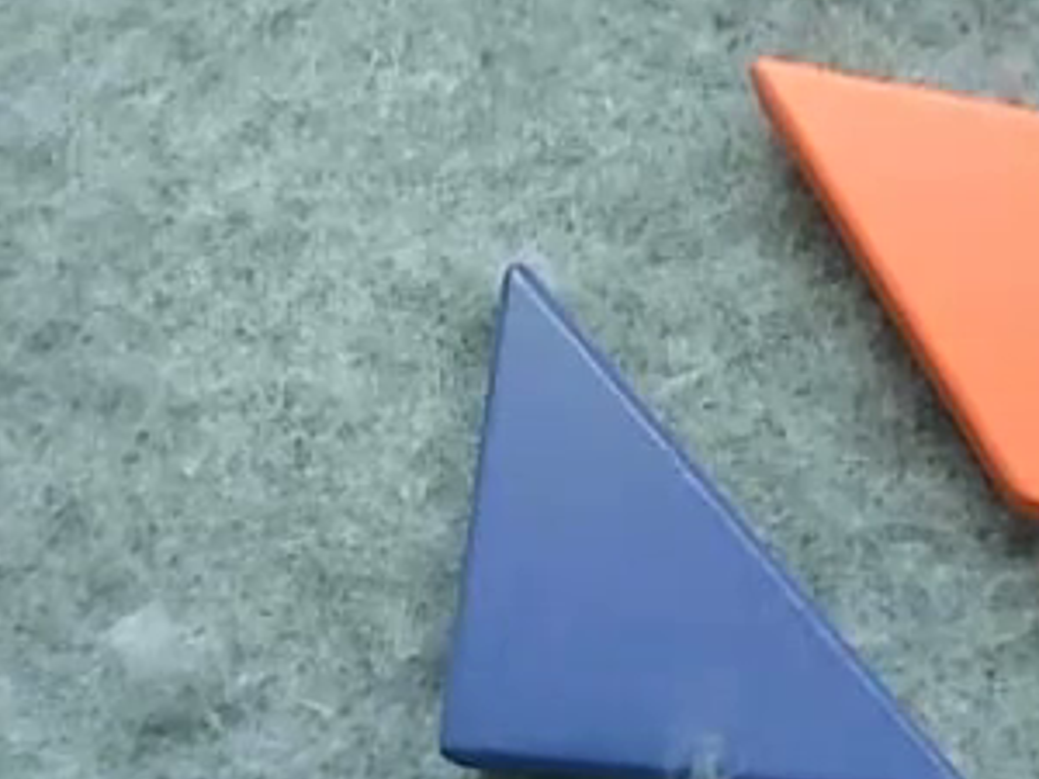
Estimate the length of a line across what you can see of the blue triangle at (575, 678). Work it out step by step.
True size ~ 3.1 cm
Endpoints: (476, 763), (751, 530)
Apparent size = sqrt((751 - 476)**2 + (763 - 530)**2) = 360 px
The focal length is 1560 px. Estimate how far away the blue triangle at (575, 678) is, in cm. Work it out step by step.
Distance = focal length * true size / apparent size = 1560 * 3.1 / 360 = 13.4 cm
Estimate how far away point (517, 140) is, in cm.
15.2
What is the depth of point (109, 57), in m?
0.16
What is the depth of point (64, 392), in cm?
15.4
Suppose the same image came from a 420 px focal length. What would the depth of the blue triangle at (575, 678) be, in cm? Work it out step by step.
Distance = focal length * true size / apparent size = 420 * 3.1 / 360 = 3.6 cm
